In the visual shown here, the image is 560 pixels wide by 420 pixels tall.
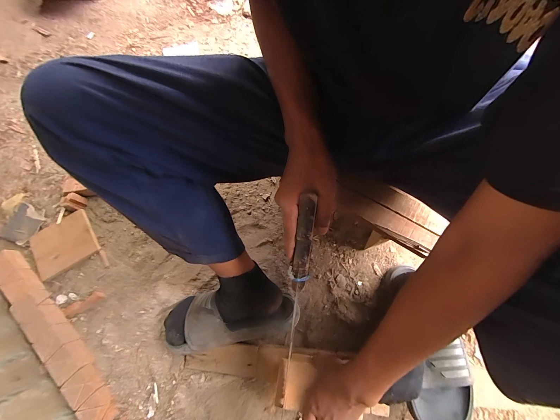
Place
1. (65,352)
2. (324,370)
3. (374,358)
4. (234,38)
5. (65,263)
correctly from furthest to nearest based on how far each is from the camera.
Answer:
(234,38), (65,263), (65,352), (324,370), (374,358)

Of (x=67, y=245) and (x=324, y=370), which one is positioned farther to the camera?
(x=67, y=245)

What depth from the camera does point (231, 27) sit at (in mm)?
799

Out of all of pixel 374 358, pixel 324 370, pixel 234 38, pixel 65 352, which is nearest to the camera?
pixel 374 358

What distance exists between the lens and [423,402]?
0.41m

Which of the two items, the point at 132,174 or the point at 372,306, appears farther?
the point at 372,306

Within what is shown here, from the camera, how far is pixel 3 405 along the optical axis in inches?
16.30

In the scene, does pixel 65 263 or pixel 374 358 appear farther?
pixel 65 263

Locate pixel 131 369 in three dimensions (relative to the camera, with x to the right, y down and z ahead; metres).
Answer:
(-0.307, 0.329, 0.506)

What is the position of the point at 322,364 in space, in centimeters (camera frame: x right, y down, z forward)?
(6.5, 23.5, 37.3)

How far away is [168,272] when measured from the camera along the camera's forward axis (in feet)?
1.90

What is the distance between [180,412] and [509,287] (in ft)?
1.90

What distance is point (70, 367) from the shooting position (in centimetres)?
47.4

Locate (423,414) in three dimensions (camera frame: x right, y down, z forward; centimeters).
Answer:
(23.7, 33.9, 40.4)

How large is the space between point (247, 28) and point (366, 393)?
968 mm

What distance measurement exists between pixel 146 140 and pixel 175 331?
362mm

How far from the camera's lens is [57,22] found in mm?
882

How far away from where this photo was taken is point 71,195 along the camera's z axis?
2.013 ft

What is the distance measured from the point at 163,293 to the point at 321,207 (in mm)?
458

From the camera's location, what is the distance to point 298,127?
0.29 m

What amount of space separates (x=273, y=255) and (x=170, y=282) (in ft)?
0.81

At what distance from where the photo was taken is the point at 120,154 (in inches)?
11.45

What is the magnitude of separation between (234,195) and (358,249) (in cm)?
32.1
